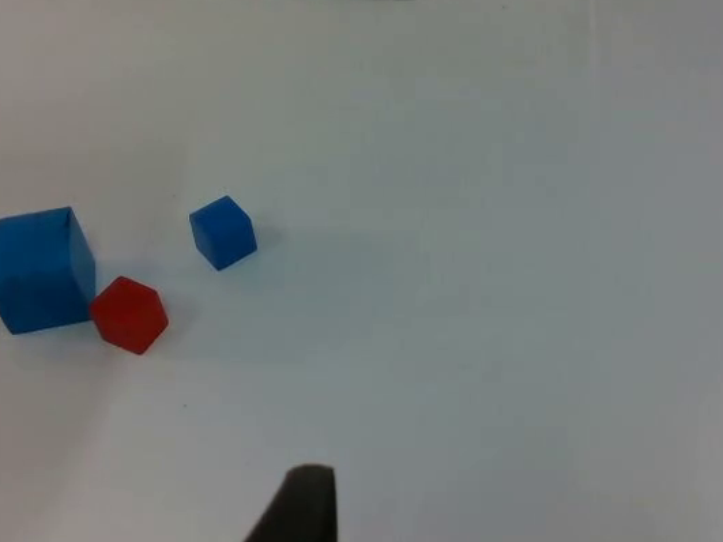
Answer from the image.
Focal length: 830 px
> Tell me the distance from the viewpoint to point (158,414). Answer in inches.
18.0 in.
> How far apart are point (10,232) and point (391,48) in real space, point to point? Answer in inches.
13.3 in.
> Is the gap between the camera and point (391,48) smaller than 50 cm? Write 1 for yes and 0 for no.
0
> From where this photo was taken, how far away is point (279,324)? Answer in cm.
49.4 cm.
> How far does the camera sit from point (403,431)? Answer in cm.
44.0 cm.
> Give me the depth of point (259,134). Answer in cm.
61.4 cm.
